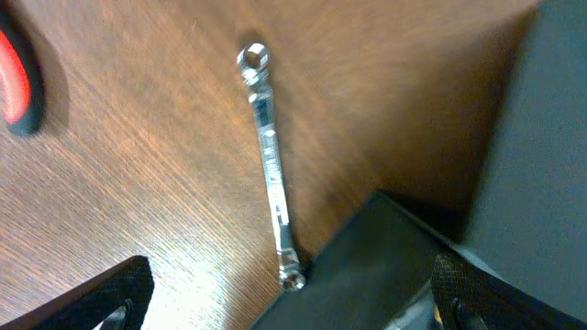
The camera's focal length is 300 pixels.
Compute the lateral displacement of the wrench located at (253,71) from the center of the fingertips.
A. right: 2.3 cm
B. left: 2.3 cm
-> B
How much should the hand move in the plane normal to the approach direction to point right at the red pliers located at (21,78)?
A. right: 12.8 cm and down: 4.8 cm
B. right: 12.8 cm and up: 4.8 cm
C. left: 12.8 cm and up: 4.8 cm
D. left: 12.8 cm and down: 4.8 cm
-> C
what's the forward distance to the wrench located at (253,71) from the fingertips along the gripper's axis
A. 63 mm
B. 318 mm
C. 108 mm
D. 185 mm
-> C
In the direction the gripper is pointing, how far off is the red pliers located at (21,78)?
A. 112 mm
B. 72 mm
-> B
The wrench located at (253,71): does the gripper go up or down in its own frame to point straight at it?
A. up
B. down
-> A
